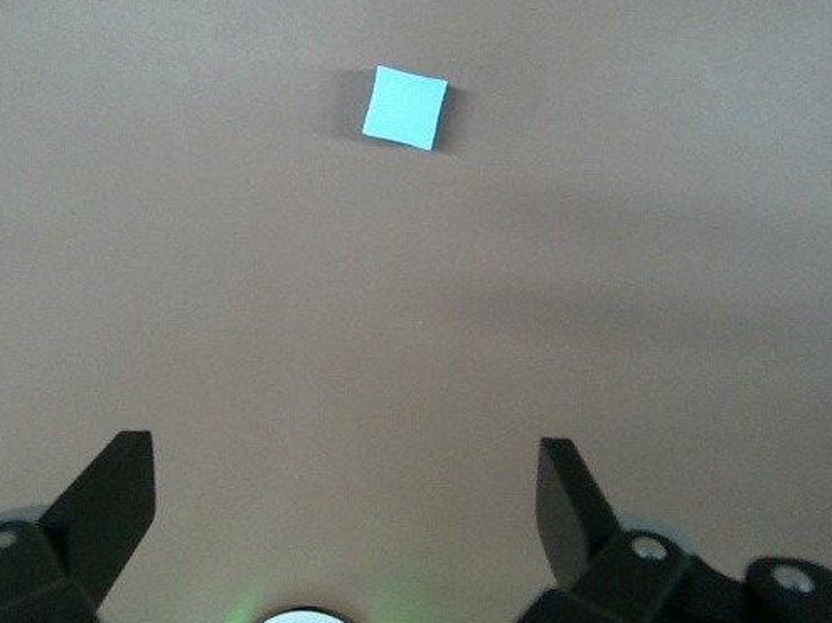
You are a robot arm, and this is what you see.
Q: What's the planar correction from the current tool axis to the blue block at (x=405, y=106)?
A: 2.4 centimetres to the right and 12.9 centimetres up to line up with the blue block at (x=405, y=106).
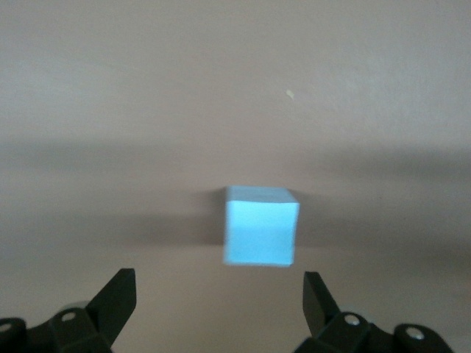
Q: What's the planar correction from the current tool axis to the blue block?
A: 3.1 centimetres to the right and 0.6 centimetres up to line up with the blue block.
